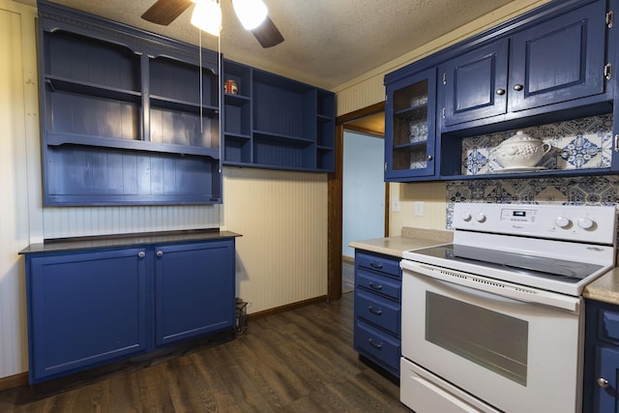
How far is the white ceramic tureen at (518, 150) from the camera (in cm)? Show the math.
Opposite edges: (493, 150), (550, 150)
True span ≈ 30.8 cm
Span in the image = 550 - 493 = 57 px
Focal length ≈ 290 px
Depth = focal length * true span / span in the image = 290 * 30.8 / 57 = 156.7 cm
